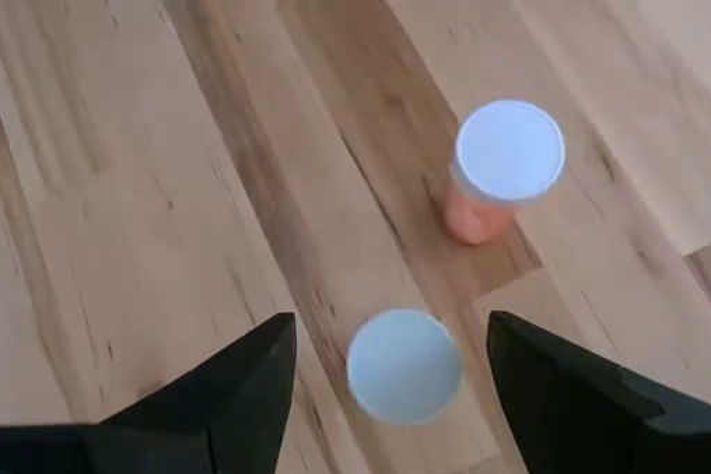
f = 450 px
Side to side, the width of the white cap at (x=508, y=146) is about 1.0 inches.
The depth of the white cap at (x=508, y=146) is 4.3 inches.
